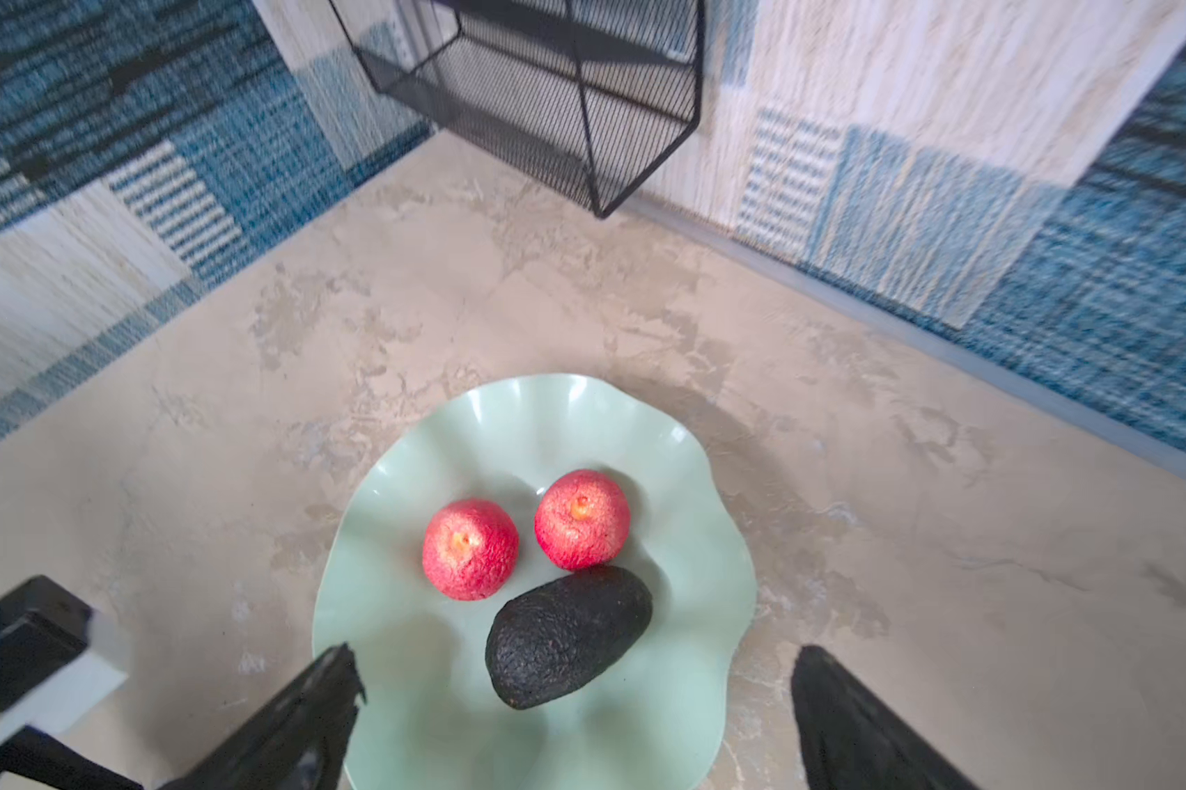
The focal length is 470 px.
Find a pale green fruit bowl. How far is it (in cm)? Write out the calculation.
Pixel: (459, 763)
Opposite edges: (316, 604), (754, 604)
Apparent size = 754 - 316 = 438 px
Real size ≈ 22.8 cm
Distance = focal length * real size / apparent size = 470 * 22.8 / 438 = 24.5 cm
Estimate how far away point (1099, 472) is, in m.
0.291
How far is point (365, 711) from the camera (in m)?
0.228
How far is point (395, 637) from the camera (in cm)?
26.9
